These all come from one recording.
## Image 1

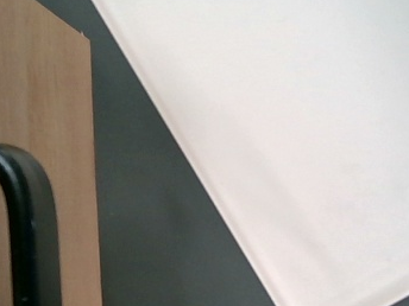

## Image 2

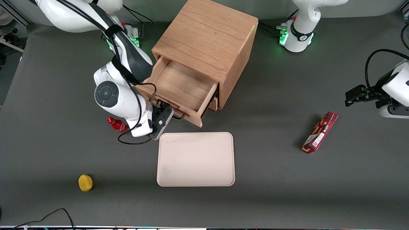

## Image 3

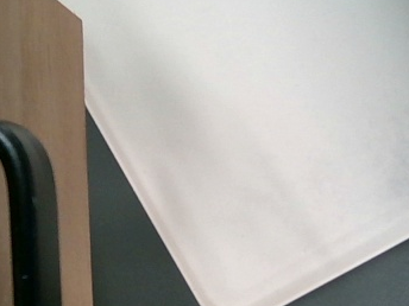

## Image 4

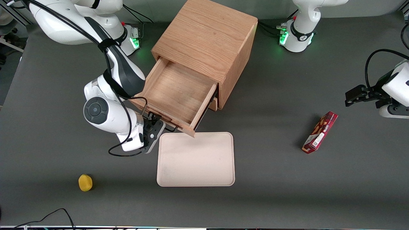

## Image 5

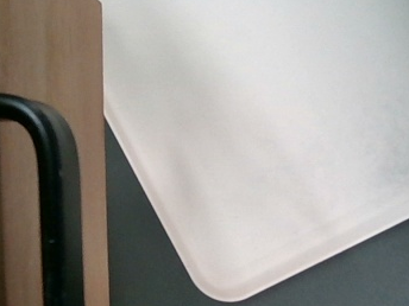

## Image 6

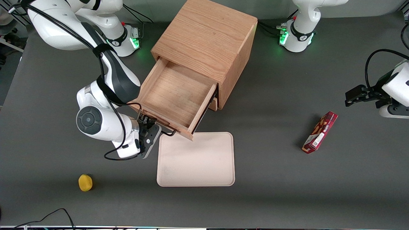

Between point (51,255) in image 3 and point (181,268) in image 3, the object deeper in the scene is point (181,268) in image 3.
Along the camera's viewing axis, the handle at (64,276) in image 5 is 0.123 m out.
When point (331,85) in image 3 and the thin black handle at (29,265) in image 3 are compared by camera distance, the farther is point (331,85) in image 3.
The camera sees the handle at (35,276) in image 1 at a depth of 0.114 m.
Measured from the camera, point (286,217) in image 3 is 0.354 m away.
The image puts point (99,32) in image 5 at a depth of 0.262 m.
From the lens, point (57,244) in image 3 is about 0.122 m away.
